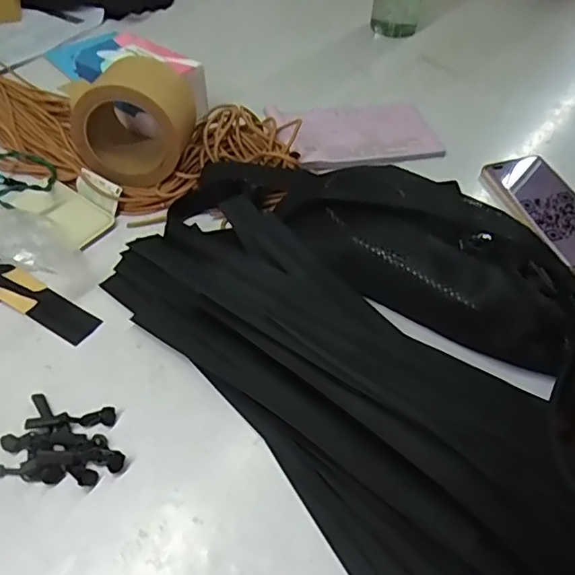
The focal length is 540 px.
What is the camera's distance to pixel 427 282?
17.06 inches

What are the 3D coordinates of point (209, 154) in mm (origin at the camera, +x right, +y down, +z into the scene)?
(-82, -139, 564)

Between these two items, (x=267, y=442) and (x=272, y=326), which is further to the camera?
(x=272, y=326)

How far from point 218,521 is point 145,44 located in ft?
1.676

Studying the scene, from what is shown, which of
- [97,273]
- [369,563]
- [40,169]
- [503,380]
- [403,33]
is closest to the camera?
[369,563]

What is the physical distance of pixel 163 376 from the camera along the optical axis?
1.382ft

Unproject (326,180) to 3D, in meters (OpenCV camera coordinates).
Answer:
(0.038, -0.105, 0.526)

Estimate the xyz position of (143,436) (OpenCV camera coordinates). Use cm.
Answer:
(-10.4, 10.7, 38.8)

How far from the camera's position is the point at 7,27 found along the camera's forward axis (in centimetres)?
76.8

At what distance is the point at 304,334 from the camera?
1.422 ft

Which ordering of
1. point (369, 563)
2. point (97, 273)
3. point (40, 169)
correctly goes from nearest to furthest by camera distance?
point (369, 563), point (97, 273), point (40, 169)

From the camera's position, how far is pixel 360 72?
2.532 ft

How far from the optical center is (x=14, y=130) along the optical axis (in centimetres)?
59.8

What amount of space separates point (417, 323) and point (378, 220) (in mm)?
95

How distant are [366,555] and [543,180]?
428 millimetres

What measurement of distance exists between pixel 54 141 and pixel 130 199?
0.472 feet

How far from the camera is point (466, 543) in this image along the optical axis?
0.345 meters

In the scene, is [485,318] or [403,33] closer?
[485,318]

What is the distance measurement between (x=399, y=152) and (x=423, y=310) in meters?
0.233

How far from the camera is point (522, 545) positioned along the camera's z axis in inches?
13.70

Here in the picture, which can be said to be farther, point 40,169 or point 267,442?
point 40,169

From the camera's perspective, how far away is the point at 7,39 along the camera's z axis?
2.446 ft

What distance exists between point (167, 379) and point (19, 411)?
0.107 meters
